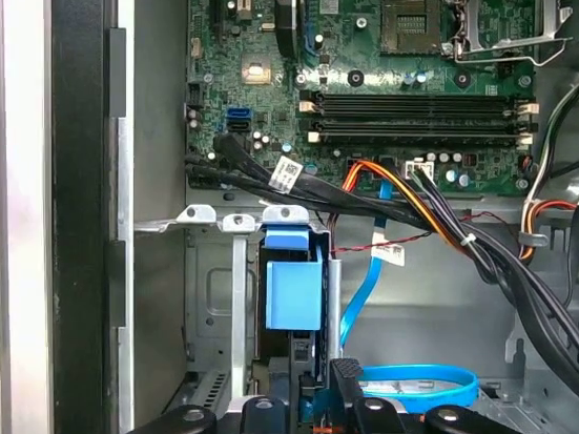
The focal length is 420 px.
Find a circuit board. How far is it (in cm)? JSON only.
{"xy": [358, 4], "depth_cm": 29.3}
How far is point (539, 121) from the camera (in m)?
0.30
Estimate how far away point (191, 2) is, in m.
0.30
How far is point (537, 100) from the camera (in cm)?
29.9
